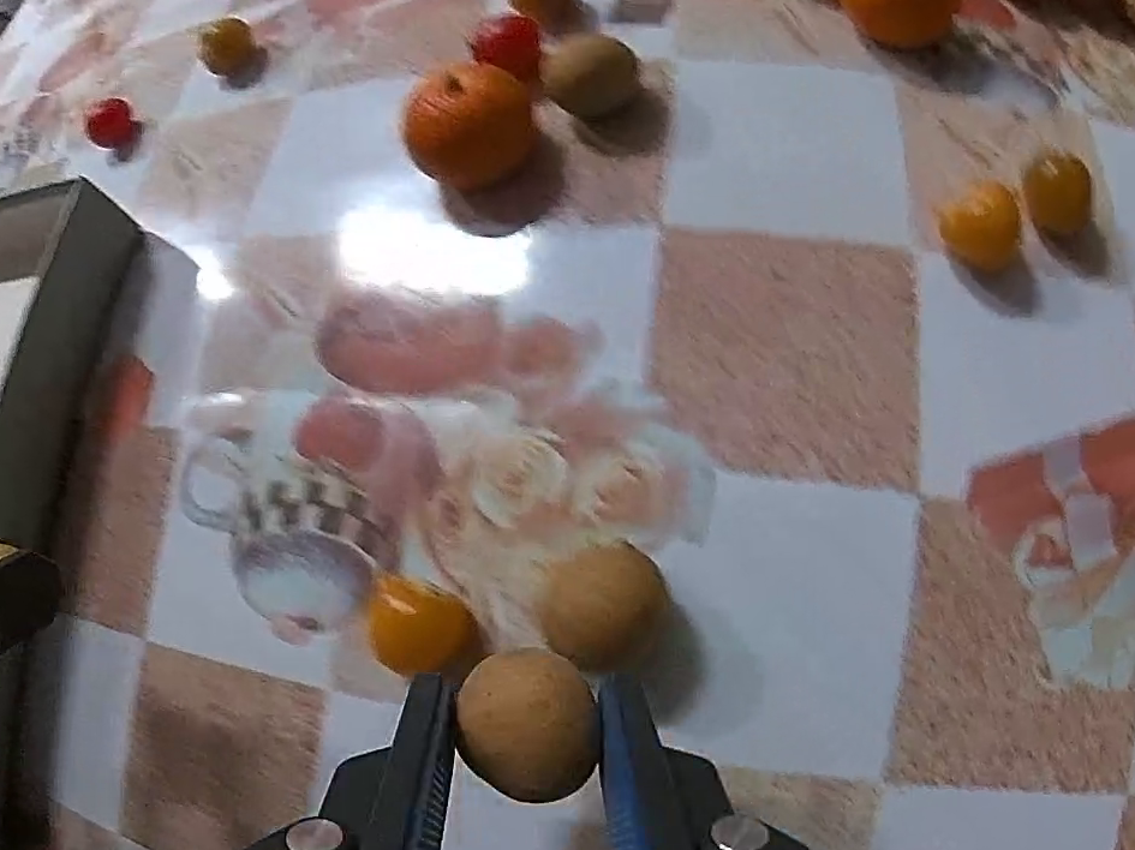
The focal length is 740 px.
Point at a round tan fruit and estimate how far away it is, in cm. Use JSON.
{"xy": [527, 724], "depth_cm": 10.7}
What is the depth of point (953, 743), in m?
0.135
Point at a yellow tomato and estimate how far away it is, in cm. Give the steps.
Position in the image: (417, 624)
Opposite edges: (401, 676), (442, 589)
Size in pixels = sqrt((442 - 401)**2 + (676 - 589)**2) = 96 px
Actual size ~ 2.2 cm
Depth = focal length * actual size / size in pixels = 740 * 2.2 / 96 = 17.0 cm
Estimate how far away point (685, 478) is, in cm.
16.3
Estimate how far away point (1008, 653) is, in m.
0.135
